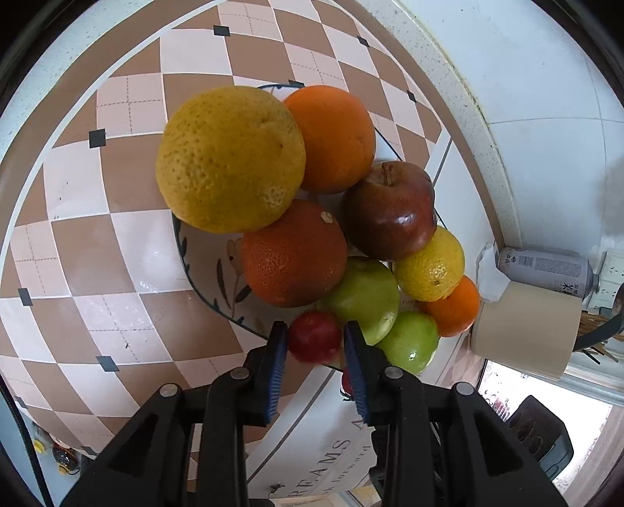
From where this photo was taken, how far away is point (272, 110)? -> 6.4 cm from the camera.
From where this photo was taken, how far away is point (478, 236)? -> 30.9 cm from the camera.
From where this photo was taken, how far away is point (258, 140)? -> 6.3 cm from the camera.
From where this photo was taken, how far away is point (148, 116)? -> 10.0 cm from the camera.
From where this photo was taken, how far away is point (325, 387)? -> 19.6 cm from the camera.
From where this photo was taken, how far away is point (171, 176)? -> 6.1 cm from the camera.
